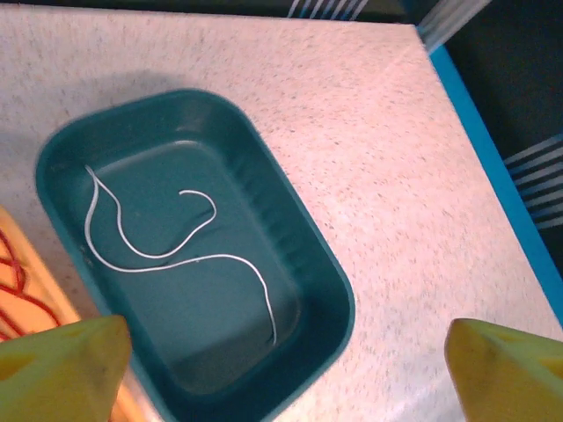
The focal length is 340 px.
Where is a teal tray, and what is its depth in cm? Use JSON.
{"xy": [344, 290], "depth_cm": 27.6}
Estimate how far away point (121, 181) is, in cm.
29.4
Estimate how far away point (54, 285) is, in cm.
19.9
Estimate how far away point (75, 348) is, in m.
0.072
